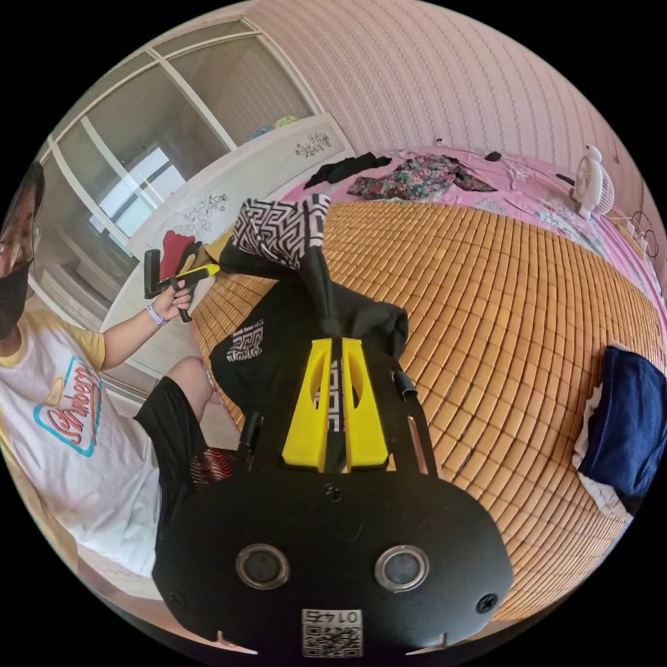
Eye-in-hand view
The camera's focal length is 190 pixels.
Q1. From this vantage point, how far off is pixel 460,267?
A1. 33.7 centimetres.

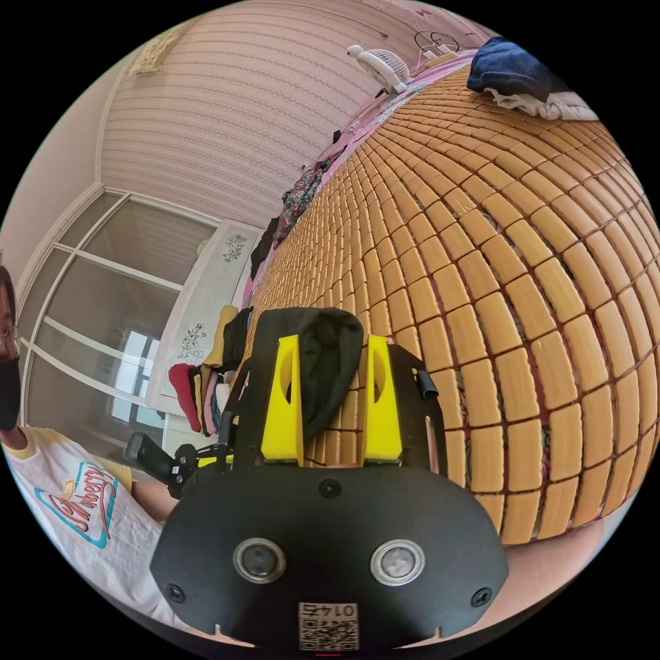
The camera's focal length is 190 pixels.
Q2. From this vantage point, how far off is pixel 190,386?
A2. 77.5 centimetres.

